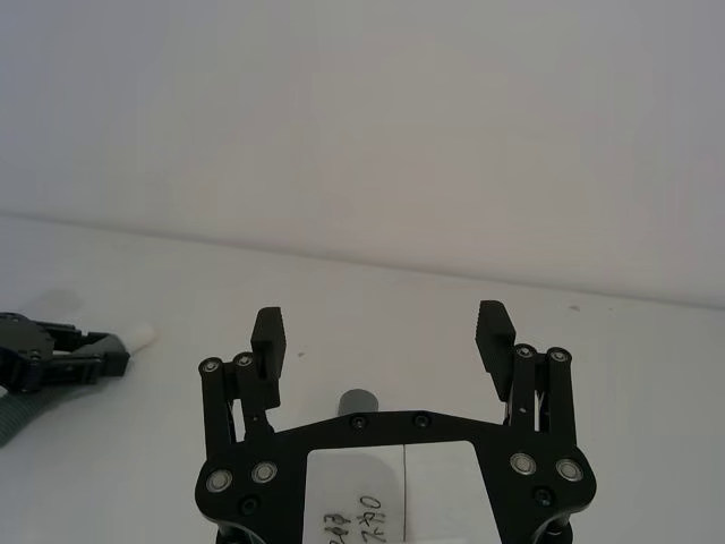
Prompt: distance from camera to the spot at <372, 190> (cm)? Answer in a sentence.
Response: From where the picture was taken, the spot at <372, 190> is about 45.5 centimetres away.

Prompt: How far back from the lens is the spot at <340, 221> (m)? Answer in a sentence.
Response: From where the picture was taken, the spot at <340, 221> is about 0.479 metres away.

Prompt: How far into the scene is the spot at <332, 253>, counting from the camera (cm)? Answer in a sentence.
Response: The distance from the camera to the spot at <332, 253> is 49.9 centimetres.

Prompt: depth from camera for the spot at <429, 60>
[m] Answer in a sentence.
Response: The range from the camera to the spot at <429, 60> is 0.380 metres.

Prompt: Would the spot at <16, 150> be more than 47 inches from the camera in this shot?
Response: No

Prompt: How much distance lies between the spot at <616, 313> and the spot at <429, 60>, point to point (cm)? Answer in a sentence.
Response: The 3D distance between the spot at <616, 313> and the spot at <429, 60> comes to 29.7 centimetres.

